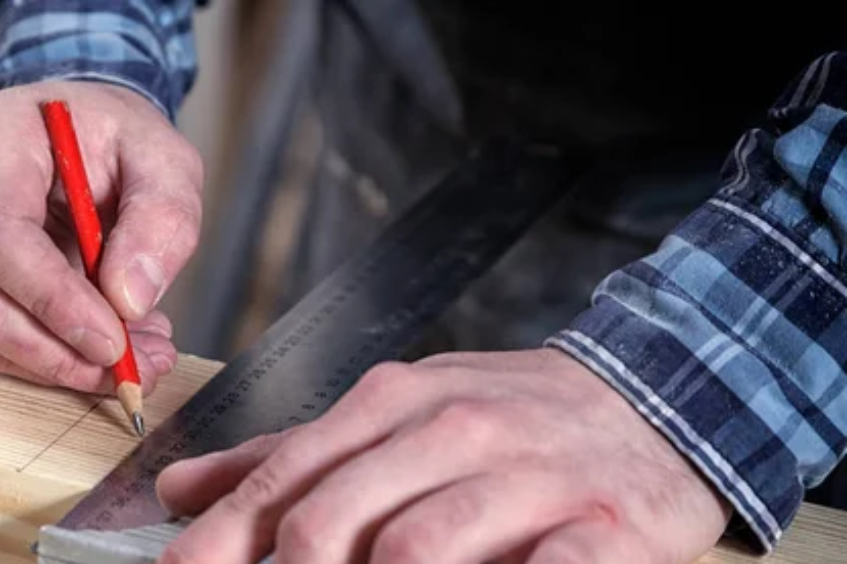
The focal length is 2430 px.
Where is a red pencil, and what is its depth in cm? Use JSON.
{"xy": [88, 236], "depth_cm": 76.5}
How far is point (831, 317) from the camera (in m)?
0.694
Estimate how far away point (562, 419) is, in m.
0.654
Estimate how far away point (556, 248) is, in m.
1.021
